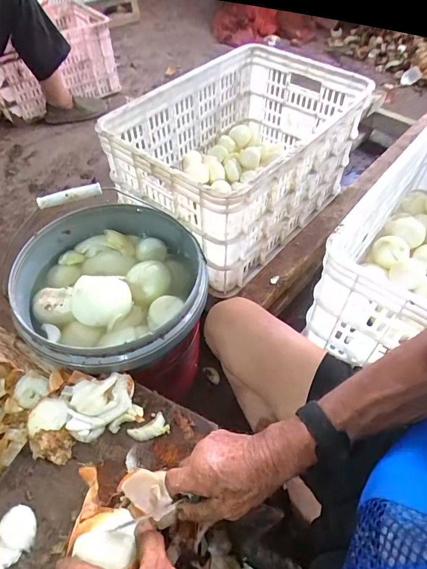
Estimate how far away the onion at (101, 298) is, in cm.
60.6
